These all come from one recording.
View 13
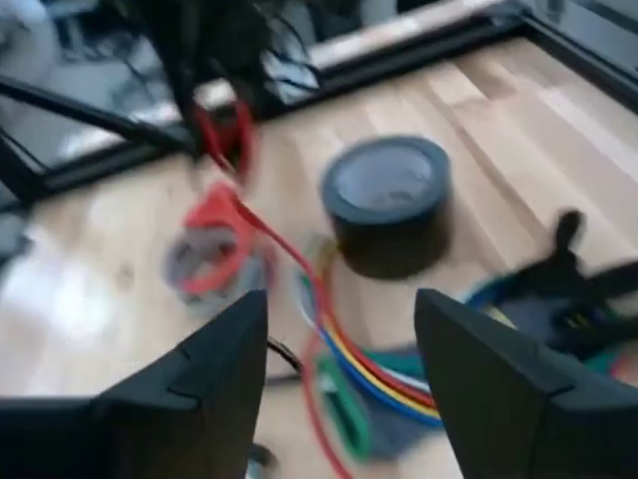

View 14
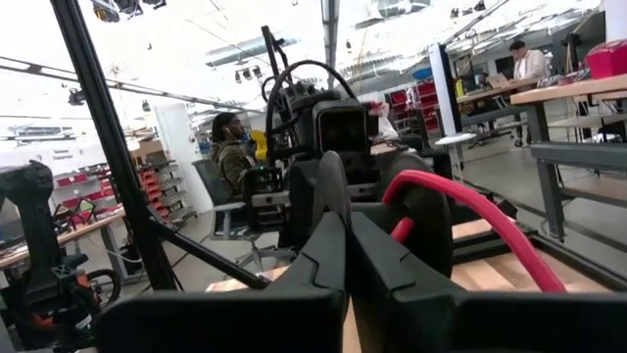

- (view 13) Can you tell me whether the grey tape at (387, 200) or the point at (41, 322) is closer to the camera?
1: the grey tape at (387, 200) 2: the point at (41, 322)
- 1
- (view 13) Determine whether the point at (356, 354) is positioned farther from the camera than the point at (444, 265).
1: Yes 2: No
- 2
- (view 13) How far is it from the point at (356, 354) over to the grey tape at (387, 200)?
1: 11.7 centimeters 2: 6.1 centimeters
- 1
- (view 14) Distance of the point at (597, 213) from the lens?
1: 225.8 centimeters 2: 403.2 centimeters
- 1
